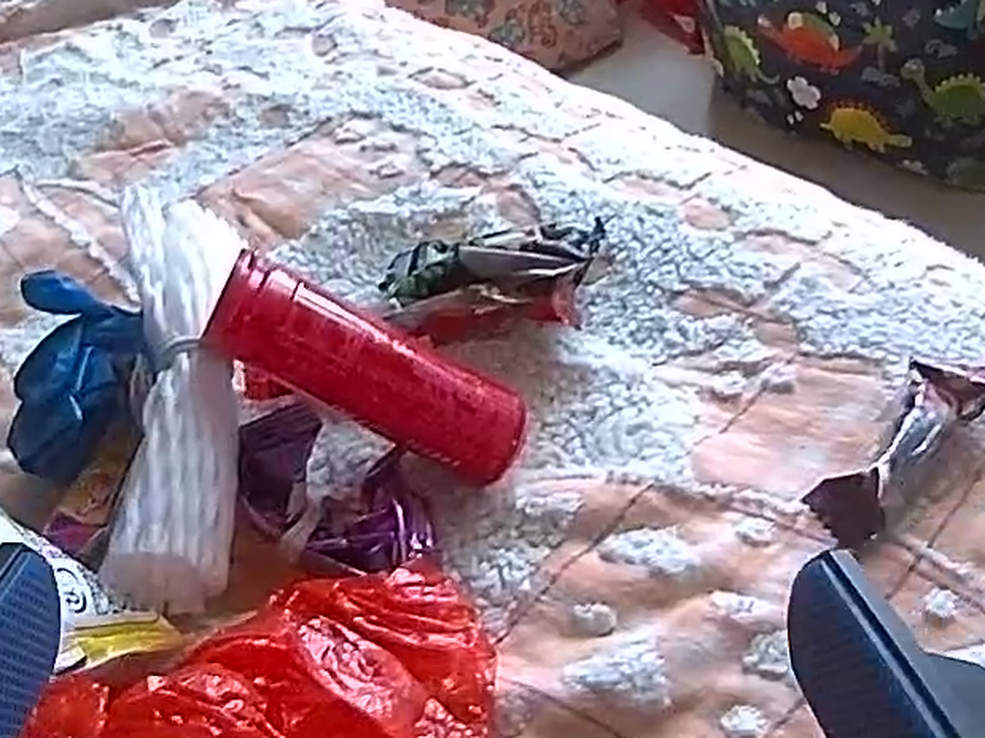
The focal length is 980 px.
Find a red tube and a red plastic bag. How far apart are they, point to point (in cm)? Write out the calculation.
Red tube: pixel (276, 320), depth ≈ 25.6 cm
Red plastic bag: pixel (347, 708), depth ≈ 20.1 cm
Difference across the image ≈ 8.7 cm
Depth difference = 25.6 - 20.1 = 5.5 cm
Straight-line distance = √(difference across the image² + depth difference²) = √(8.7² + 5.5²) = 10.3 cm
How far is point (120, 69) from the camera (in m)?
0.55
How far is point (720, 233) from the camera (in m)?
0.35
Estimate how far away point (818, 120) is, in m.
1.18
